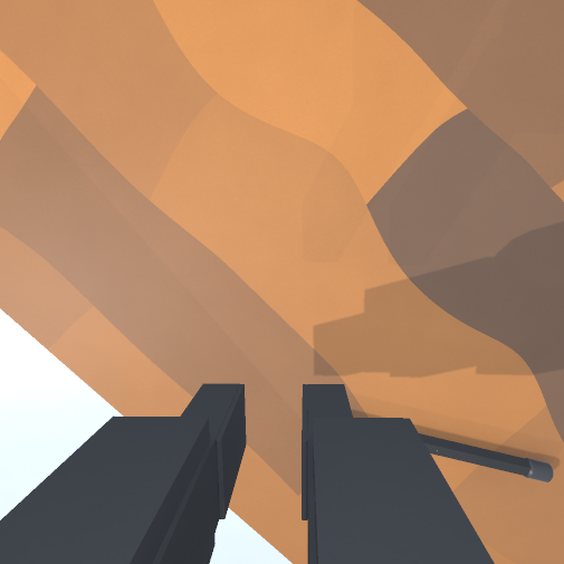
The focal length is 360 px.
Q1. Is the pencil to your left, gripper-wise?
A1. No

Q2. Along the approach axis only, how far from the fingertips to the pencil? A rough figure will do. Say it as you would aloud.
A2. Three centimetres

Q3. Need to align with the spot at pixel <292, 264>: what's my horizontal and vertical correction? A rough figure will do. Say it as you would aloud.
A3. Right zero centimetres / up five centimetres

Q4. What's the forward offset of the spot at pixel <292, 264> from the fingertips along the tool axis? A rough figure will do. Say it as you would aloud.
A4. Four centimetres

